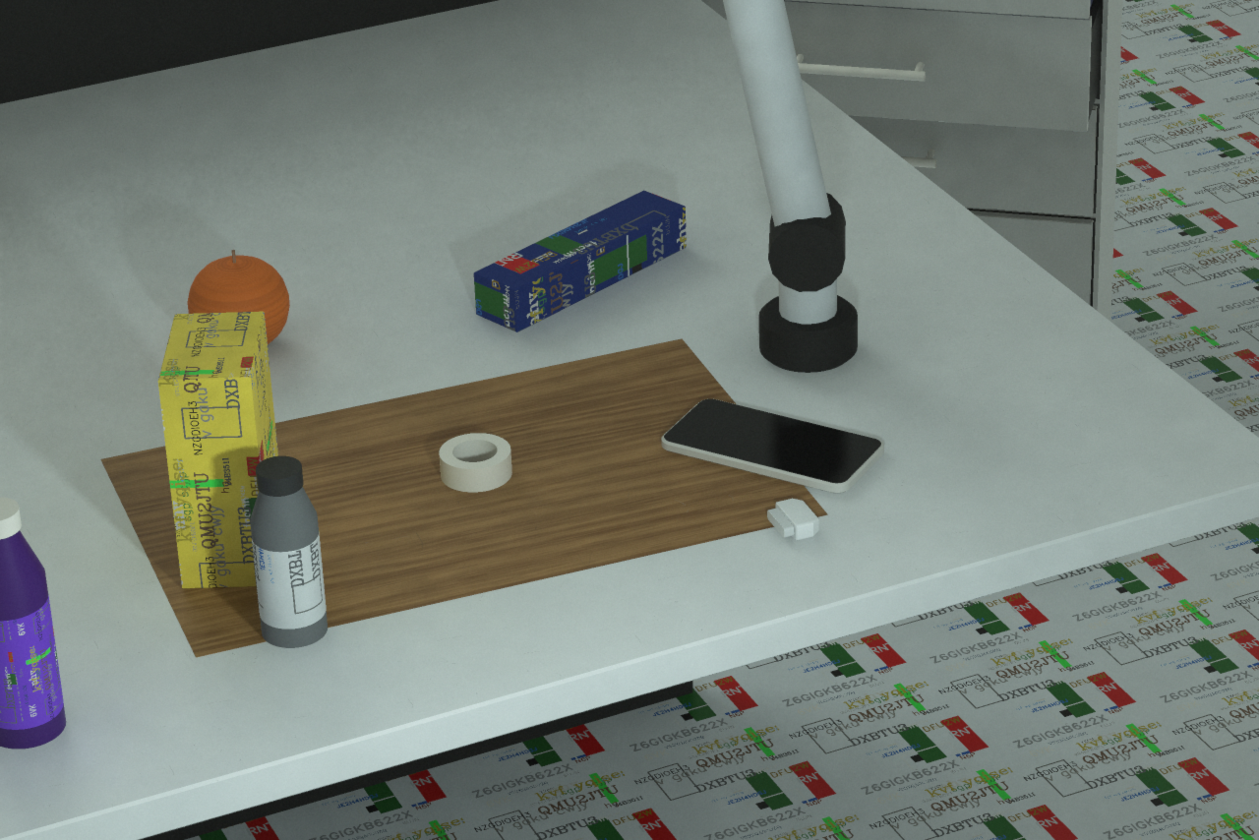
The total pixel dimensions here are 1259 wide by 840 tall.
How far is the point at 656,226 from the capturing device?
107.96 inches

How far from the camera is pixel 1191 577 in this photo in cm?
387.4

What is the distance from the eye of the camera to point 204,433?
7.535 ft

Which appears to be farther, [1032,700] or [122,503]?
[1032,700]

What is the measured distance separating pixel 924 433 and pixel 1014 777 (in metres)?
1.123

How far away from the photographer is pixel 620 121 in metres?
2.993

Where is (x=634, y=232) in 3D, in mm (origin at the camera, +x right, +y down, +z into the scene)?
(4, -147, 2725)

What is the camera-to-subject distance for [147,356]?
265.1 cm

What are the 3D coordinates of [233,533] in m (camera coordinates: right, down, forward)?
(-0.267, 0.077, 2.335)

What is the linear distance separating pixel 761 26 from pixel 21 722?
2.386 feet

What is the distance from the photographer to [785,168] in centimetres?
252.3

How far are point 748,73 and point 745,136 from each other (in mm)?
467

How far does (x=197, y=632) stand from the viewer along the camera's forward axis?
230.9 centimetres

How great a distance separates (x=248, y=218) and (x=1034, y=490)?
0.762 meters

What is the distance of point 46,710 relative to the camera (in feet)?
7.198

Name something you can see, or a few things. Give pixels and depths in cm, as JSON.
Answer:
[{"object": "box", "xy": [216, 441], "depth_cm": 230.0}, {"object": "plug", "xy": [794, 519], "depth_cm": 238.3}]

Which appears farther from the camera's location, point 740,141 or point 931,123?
point 931,123
